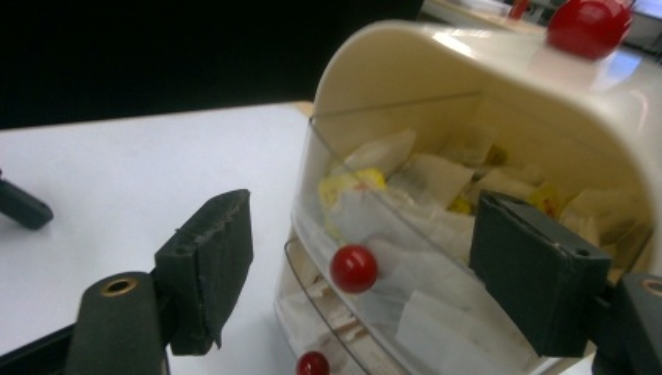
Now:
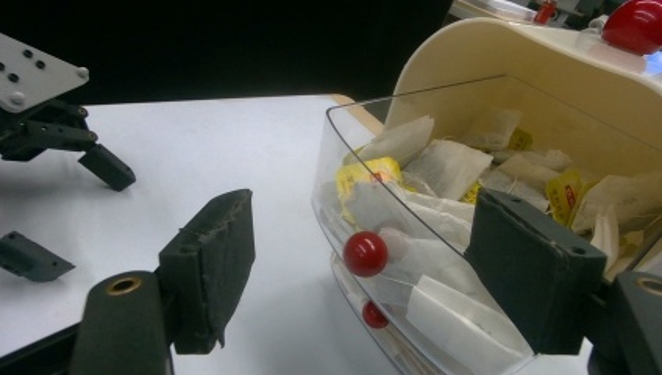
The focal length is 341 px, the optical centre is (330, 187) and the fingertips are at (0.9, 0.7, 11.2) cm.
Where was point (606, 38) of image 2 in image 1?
[551, 41]
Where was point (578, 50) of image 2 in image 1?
[516, 63]
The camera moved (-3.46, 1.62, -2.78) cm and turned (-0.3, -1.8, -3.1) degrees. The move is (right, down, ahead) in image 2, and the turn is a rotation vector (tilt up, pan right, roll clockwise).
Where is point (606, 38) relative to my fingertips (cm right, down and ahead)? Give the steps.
Same point in image 1: (551, 41)
Lens distortion: small
Corrected for the turn = (551, 41) rotated by (0.3, 1.8, 3.1) degrees = (575, 48)
Parallax in x = 575 - 606 = -31 px
Pixels from centre = 575 - 330 = 245 px
Depth = (focal length · move right - pixels from centre · move ahead) / parallax = (341 · (-3.46) - 245 · (-2.78)) / (-31) = (-1179.86 - (-681.1)) / (-31) = -498.76 / (-31) = 16.1 cm
Right of the camera ≈ 13.2 cm
Down from the camera ≈ -7.1 cm
Offset = (right, down, depth) - fingertips = (13.2, -7.1, 16.1) - (0.9, 0.7, 11.2) = (12.3, -7.8, 4.9) cm
If I closed now, would that point be between the fingertips? no
